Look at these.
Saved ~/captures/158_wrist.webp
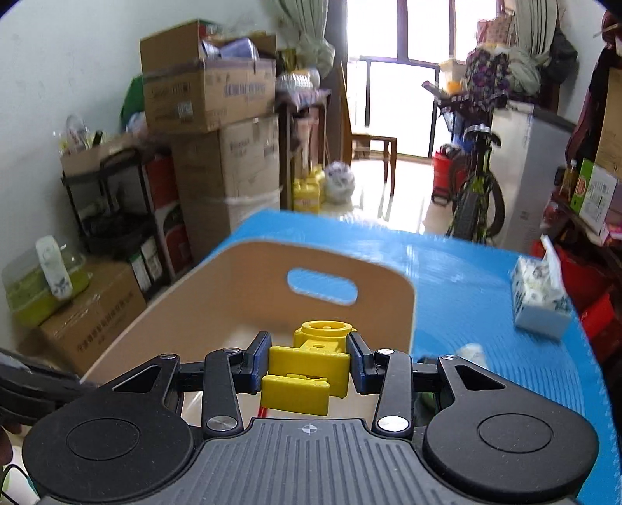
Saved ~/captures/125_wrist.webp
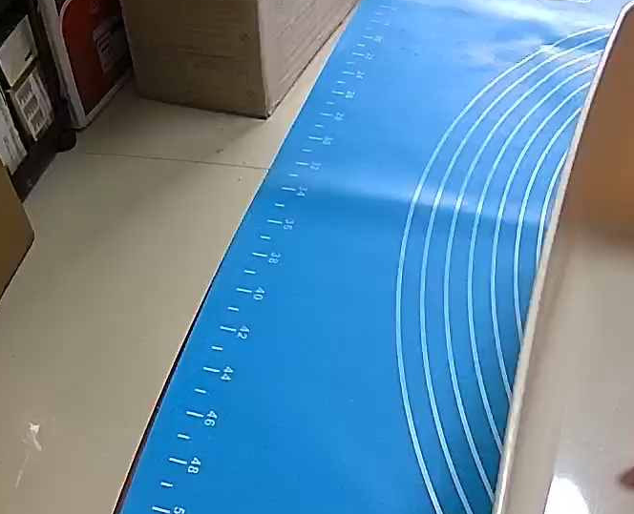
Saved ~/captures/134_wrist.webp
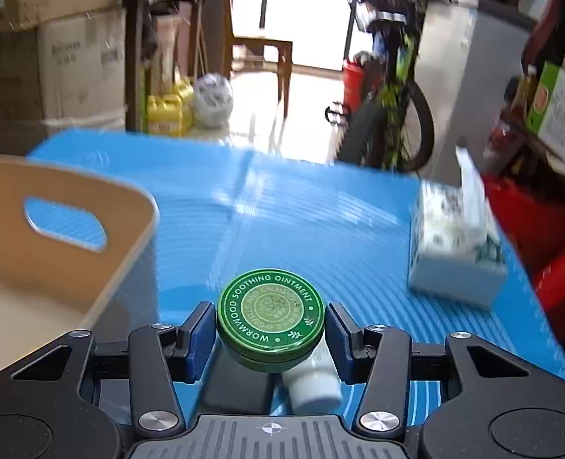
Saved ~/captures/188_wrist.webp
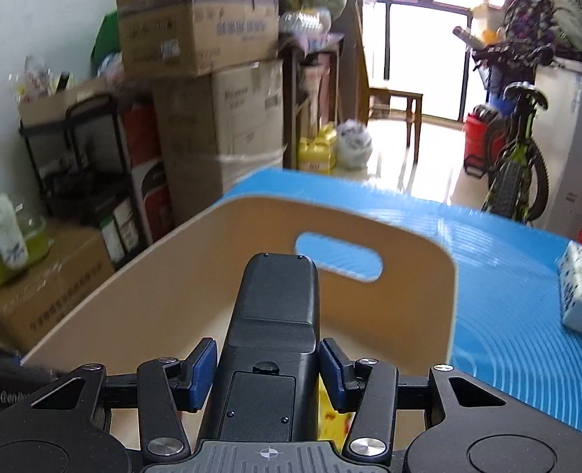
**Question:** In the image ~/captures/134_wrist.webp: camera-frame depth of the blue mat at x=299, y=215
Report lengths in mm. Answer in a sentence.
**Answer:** The depth is 425 millimeters.

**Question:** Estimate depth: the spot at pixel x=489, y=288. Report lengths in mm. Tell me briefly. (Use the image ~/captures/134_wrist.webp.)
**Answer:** 314 millimeters from the camera.

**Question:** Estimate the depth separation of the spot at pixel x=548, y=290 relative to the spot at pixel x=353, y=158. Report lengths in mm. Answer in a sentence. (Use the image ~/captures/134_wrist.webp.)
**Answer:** The gap is 96 millimeters.

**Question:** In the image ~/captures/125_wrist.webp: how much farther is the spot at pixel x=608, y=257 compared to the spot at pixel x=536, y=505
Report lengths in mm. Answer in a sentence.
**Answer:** The spot at pixel x=608, y=257 is 72 millimeters farther back.

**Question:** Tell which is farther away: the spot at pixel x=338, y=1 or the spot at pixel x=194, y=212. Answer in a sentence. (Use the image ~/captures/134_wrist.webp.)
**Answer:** I think the spot at pixel x=338, y=1.

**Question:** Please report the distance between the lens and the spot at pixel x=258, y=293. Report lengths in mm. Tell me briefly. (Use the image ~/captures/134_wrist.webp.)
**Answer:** Estimated at 136 millimeters.

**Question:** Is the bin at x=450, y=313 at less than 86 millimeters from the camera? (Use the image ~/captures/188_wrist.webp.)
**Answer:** nope

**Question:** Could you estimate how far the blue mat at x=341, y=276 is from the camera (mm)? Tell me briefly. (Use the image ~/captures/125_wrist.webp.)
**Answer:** Roughly 303 millimeters from the viewpoint.

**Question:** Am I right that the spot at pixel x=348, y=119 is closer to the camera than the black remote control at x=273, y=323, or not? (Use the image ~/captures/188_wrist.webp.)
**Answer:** nope

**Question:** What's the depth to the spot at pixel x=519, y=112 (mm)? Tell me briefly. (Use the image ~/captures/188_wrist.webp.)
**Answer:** 762 millimeters.

